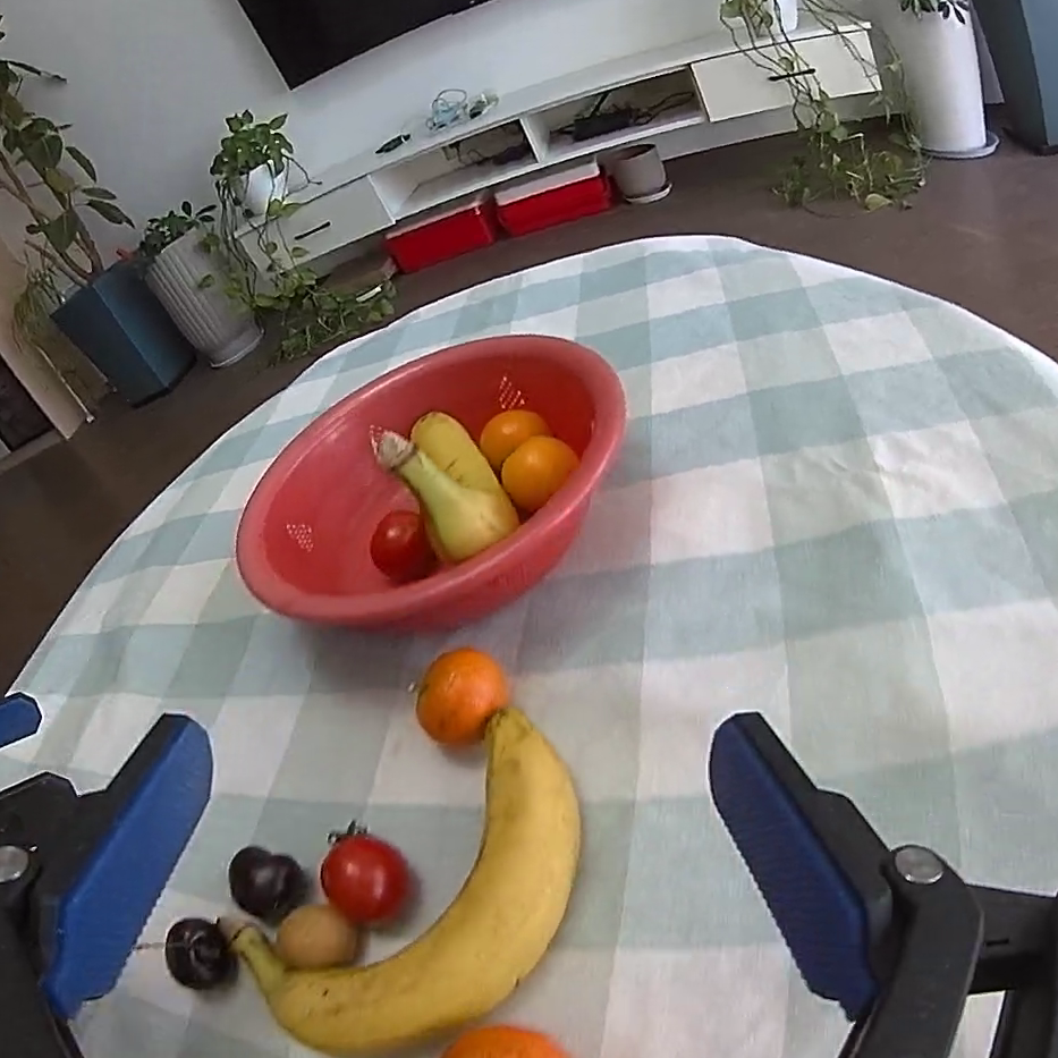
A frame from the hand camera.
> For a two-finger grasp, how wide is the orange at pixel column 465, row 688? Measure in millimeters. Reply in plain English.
A grasp on the orange at pixel column 465, row 688 requires a jaw opening of about 36 mm.
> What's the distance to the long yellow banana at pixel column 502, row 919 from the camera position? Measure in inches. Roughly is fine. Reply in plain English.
The long yellow banana at pixel column 502, row 919 lies at roughly 7 in from the camera.
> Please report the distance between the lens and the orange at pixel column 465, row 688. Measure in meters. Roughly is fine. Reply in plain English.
Seen from the camera, the orange at pixel column 465, row 688 lies at a depth of 0.24 m.
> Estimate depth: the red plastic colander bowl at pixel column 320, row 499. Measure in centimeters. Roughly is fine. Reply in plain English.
The red plastic colander bowl at pixel column 320, row 499 sits 37 cm from the camera.
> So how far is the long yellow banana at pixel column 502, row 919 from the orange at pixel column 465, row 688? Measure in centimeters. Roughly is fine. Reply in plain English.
A string stretched from the long yellow banana at pixel column 502, row 919 to the orange at pixel column 465, row 688 would measure 9 cm.
